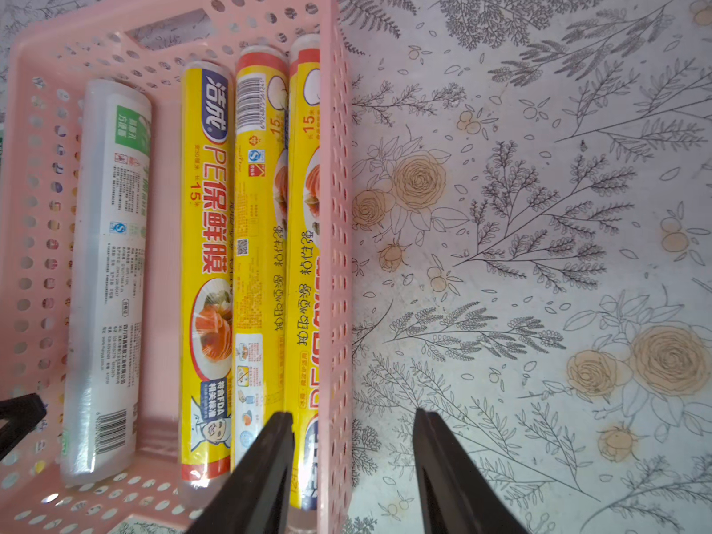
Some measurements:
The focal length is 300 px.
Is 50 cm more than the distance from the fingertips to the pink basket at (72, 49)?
yes

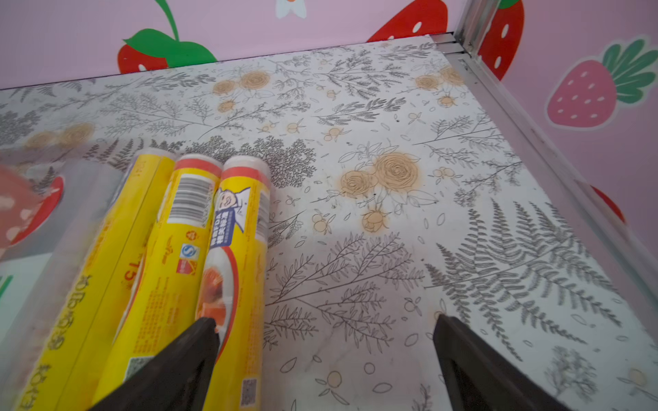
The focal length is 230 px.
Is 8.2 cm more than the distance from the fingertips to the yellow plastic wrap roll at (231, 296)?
yes

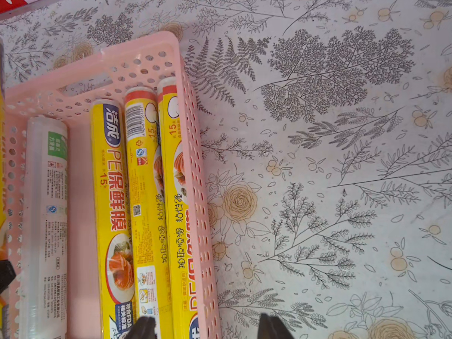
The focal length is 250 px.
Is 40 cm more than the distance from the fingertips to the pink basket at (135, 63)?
yes

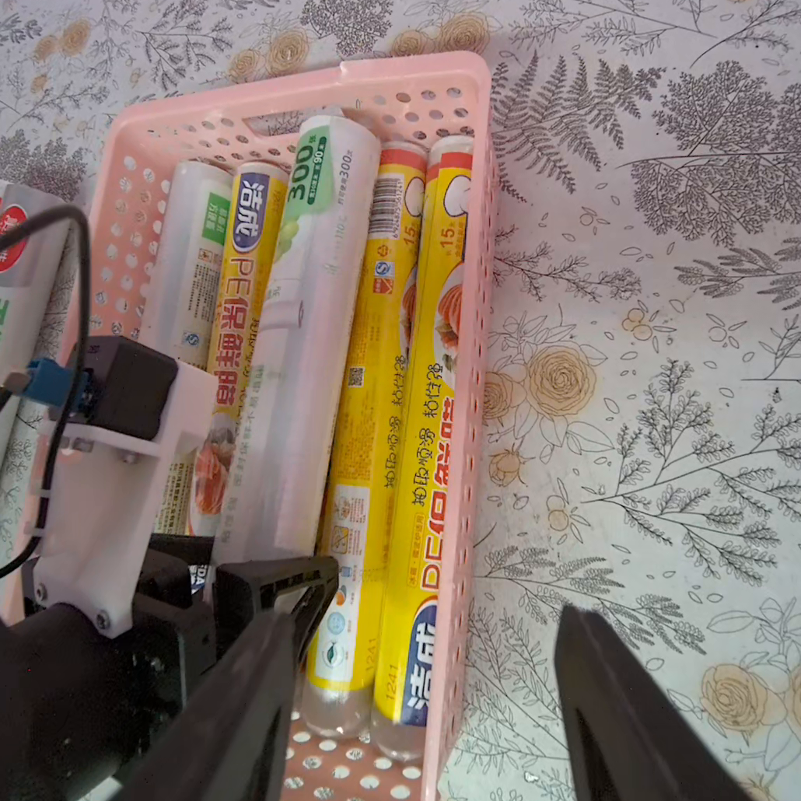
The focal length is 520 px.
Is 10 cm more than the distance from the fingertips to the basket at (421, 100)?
no

